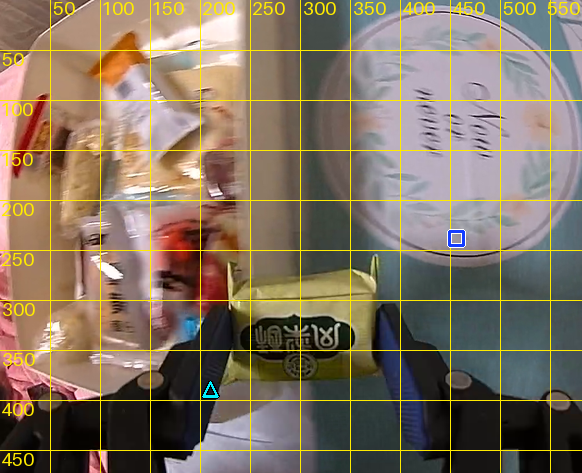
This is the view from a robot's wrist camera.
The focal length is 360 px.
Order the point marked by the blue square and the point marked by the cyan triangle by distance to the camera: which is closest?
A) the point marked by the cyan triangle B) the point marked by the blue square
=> A) the point marked by the cyan triangle
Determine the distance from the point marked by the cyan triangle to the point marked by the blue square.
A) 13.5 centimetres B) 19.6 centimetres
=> B) 19.6 centimetres
